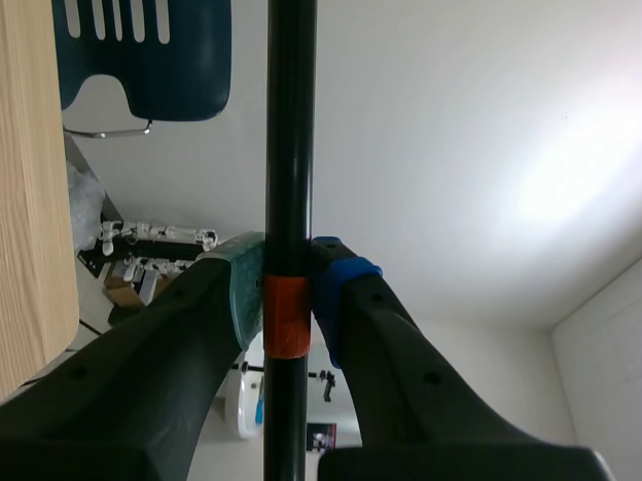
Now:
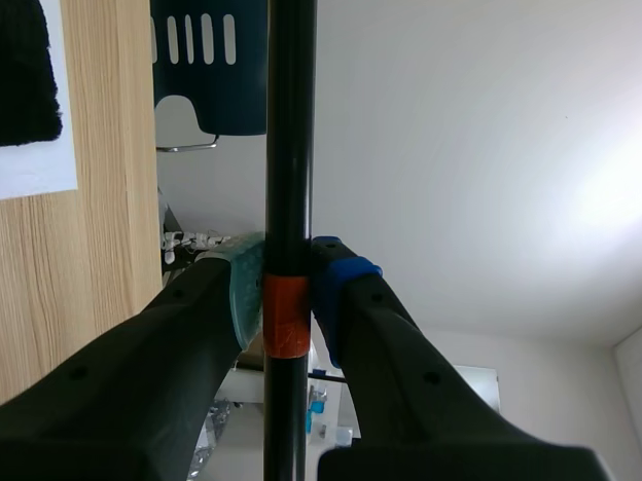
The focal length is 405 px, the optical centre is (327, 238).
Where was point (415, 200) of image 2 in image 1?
[364, 190]
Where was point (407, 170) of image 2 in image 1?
[356, 159]
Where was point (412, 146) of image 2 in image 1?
[360, 135]
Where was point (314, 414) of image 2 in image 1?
hidden
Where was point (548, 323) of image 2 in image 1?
[492, 309]
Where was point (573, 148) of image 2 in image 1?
[516, 142]
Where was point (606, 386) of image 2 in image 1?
[543, 367]
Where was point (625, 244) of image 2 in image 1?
[561, 234]
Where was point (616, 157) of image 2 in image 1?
[555, 152]
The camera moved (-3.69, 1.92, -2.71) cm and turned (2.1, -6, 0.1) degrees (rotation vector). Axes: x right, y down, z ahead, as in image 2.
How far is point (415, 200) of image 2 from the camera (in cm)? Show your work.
Same point in image 1: (364, 190)
Lens distortion: small
Without the rotation = (364, 190) rotated by (-2.1, 6, -0.1) degrees = (407, 204)
Shift in x = 407 - 415 = -8 px, too small to triangulate
Estimated depth ≈ 160.6 cm
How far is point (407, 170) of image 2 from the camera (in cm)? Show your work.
Same point in image 1: (356, 159)
Lens distortion: small
Without the rotation = (356, 159) rotated by (-2.1, 6, -0.1) degrees = (399, 173)
Shift in x = 399 - 407 = -8 px, too small to triangulate
Estimated depth ≈ 148.8 cm
